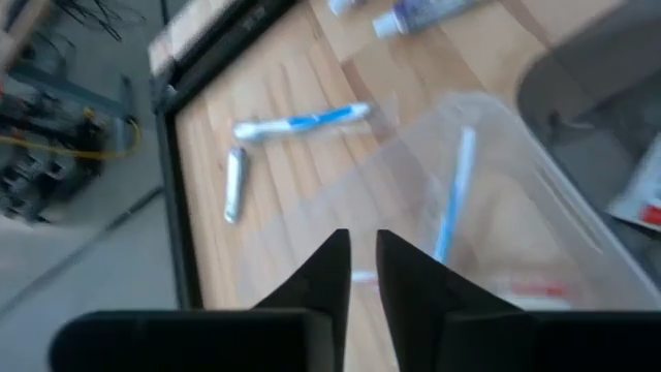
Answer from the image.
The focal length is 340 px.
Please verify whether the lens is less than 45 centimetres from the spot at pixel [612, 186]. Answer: yes
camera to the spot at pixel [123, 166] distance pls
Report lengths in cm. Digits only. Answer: 238.3
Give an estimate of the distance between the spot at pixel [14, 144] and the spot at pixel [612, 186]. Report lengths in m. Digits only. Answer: 2.997
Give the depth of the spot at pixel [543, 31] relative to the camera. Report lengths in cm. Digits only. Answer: 23.7
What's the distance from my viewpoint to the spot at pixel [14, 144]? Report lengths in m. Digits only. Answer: 2.160
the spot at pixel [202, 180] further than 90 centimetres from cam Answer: no
